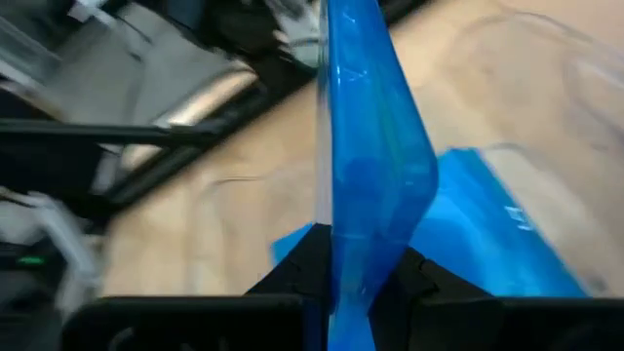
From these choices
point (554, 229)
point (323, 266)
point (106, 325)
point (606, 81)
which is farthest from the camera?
point (606, 81)

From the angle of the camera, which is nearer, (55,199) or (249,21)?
(249,21)

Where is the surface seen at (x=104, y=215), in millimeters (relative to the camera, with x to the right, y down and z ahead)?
(-332, 62, 502)

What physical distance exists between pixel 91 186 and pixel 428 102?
1.662 feet

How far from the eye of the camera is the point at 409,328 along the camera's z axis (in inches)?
2.44

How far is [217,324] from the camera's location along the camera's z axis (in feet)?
0.120

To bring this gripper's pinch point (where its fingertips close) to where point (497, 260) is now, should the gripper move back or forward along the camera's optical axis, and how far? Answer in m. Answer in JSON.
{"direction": "forward", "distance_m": 0.067}

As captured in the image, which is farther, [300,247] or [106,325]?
[300,247]

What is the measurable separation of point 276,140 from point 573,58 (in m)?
0.298

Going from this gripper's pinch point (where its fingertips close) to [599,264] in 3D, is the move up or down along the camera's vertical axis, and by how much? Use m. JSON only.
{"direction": "down", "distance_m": 0.033}

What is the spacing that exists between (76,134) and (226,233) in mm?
228

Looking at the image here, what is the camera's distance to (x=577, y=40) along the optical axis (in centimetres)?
26.1

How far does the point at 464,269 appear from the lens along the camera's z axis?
17.8 centimetres

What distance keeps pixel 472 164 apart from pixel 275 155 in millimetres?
231

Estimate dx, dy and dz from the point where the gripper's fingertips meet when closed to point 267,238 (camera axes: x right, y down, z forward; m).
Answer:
(-0.058, 0.044, 0.218)

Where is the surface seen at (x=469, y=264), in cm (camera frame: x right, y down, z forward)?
(8.8, 4.9, 17.9)

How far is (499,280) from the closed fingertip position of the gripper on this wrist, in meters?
0.116

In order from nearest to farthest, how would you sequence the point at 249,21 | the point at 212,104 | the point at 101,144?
the point at 249,21 < the point at 101,144 < the point at 212,104

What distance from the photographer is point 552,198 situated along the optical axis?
0.705ft

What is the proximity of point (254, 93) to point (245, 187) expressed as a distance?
0.142 m

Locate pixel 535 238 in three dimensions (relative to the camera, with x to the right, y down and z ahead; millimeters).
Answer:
(122, 34, 174)

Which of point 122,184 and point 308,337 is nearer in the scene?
point 308,337

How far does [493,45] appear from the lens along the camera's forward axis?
302 millimetres

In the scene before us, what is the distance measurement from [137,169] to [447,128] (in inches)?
18.24

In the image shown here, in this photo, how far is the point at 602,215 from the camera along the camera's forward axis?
0.644 feet

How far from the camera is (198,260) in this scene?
1.188 ft

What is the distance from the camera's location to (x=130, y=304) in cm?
3.6
